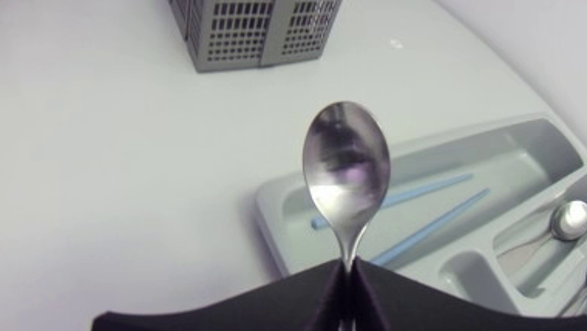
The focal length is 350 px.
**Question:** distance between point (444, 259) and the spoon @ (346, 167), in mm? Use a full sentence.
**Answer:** A string stretched from point (444, 259) to the spoon @ (346, 167) would measure 122 mm.

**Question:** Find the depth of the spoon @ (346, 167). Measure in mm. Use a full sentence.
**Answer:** The camera sees the spoon @ (346, 167) at a depth of 114 mm.

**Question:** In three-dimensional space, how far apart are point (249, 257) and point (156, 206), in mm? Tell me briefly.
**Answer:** Straight-line distance, point (249, 257) to point (156, 206): 73 mm.

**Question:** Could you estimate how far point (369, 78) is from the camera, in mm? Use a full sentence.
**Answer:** The estimated depth of point (369, 78) from the camera is 385 mm.

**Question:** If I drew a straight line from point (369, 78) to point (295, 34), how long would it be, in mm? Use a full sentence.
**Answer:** The estimated distance from point (295, 34) to point (369, 78) is 104 mm.

